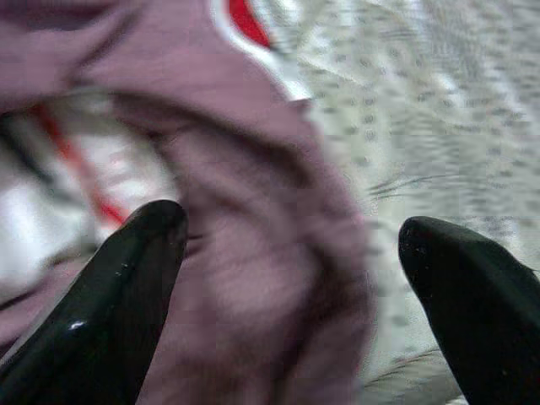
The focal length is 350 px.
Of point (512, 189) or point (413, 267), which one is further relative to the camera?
point (512, 189)

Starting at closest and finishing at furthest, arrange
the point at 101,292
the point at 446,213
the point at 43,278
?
the point at 101,292
the point at 43,278
the point at 446,213

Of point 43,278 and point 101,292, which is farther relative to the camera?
point 43,278

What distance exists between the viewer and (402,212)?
198 millimetres

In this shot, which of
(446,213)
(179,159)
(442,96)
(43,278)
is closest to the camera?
(43,278)

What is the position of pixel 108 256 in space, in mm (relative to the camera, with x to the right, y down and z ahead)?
(-33, 11, 69)

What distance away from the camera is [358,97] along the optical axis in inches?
9.12

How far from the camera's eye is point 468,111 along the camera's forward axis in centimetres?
23.9

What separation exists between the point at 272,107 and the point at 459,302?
130 millimetres

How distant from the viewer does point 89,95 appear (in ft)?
0.489

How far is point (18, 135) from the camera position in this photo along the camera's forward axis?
0.135 metres

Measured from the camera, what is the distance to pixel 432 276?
8.5 cm

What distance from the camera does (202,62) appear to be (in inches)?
6.99

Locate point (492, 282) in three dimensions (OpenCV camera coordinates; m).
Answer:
(0.041, 0.015, 0.063)

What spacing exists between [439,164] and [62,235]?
0.683ft

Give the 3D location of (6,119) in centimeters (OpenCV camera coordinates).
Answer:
(-10.6, -3.3, 13.6)

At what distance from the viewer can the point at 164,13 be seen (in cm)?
18.6

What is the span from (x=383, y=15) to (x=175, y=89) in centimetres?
20.0

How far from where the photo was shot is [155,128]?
0.155m

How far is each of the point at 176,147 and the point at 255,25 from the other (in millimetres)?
104

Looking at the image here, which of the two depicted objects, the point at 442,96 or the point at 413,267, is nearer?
the point at 413,267

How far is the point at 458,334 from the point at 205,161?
0.111 meters
